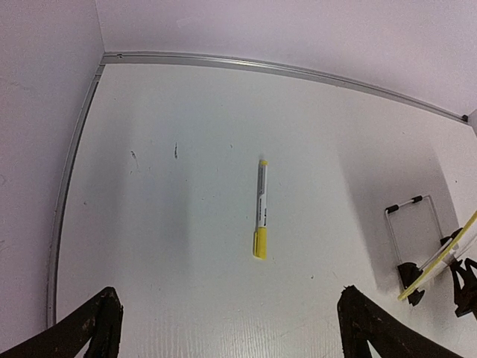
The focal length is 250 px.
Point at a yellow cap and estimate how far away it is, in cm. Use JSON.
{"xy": [261, 234], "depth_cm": 32.7}
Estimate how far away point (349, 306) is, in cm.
8.4
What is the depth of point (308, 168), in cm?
39.1
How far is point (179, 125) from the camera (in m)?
0.384
